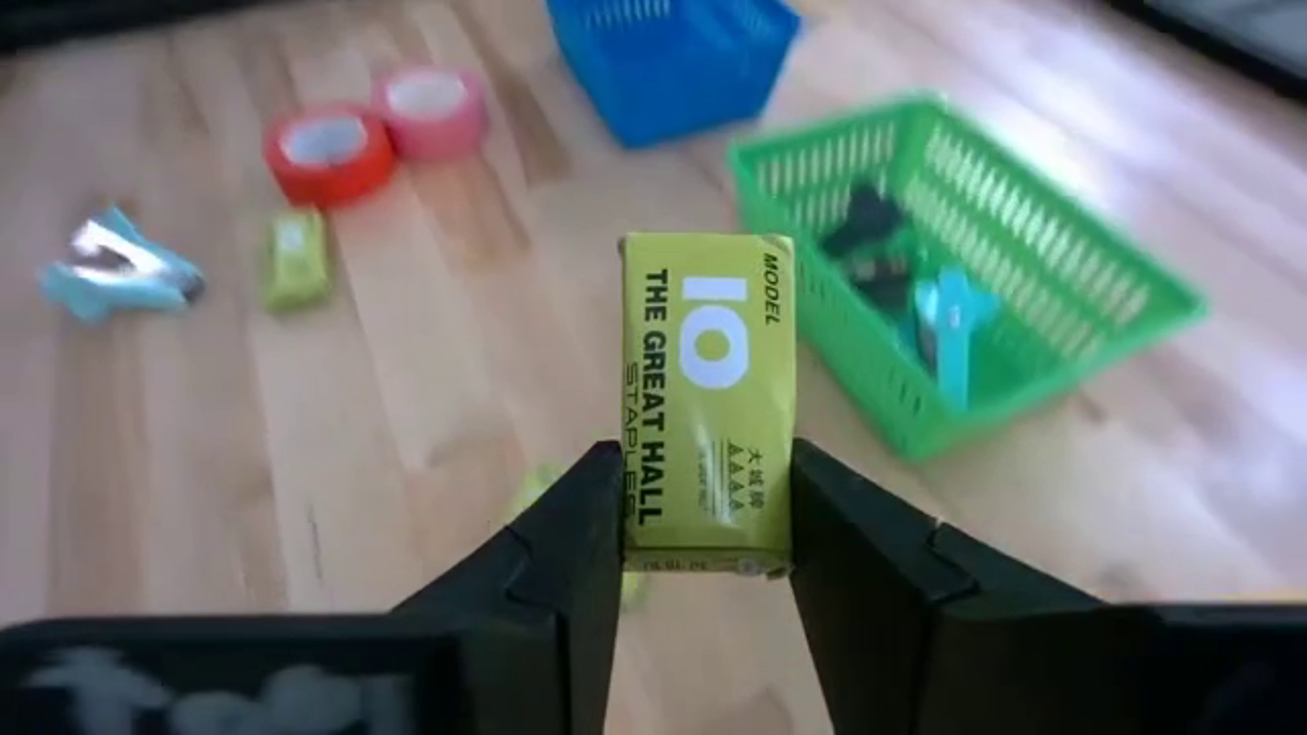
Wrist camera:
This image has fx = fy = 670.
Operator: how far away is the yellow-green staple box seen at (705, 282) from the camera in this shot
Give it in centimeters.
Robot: 10.6 centimeters
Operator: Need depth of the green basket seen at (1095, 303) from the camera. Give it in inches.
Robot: 10.2 inches
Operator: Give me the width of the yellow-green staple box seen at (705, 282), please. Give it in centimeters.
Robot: 2.6 centimeters
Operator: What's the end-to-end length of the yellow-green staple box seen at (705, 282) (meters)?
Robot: 0.052 meters
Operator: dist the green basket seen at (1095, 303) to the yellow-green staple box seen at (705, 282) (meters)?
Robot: 0.226 meters
